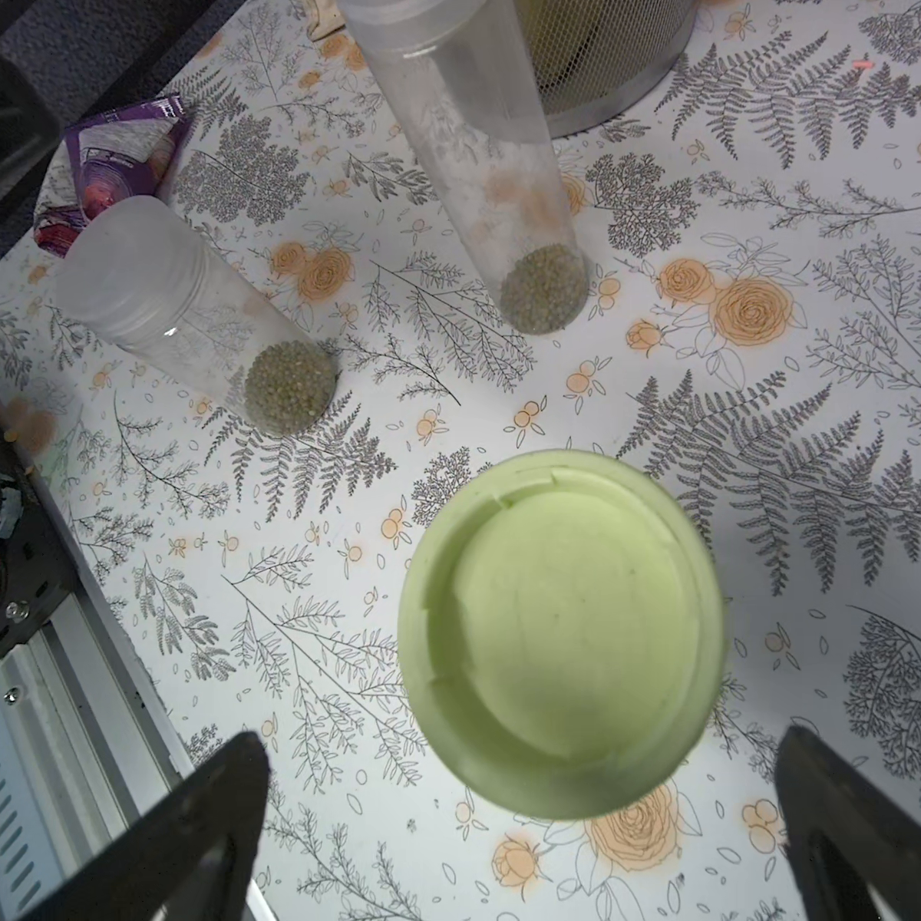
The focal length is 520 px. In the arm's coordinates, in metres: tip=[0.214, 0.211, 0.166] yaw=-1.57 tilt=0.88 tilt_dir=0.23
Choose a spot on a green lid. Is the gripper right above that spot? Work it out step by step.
Green lid: at (561, 605)
Where the gripper would land: (546, 745)
Gap right in the picture: about 0.004 m
Gap up in the picture: about 0.029 m
Picture right, in the arm's axes = (cos(yaw), sin(yaw)) = (cos(-1.57), sin(-1.57)) = (0.001, -1.000)
Picture up, in the arm's axes = (-sin(yaw), cos(yaw)) = (1.000, 0.001)
Move = gap right * picture right + gap up * picture up = 0.004 * (0.001, -1.000) + 0.029 * (1.000, 0.001) = (0.029, -0.004) m
New position = tip + move = (0.214, 0.211) + (0.029, -0.004) = (0.243, 0.207) m
Length of the move = sqrt(0.029^2 + (-0.004)^2) = 0.029 m
Lined up (within 0.02 m)? 0.029 >= 0.02, so no
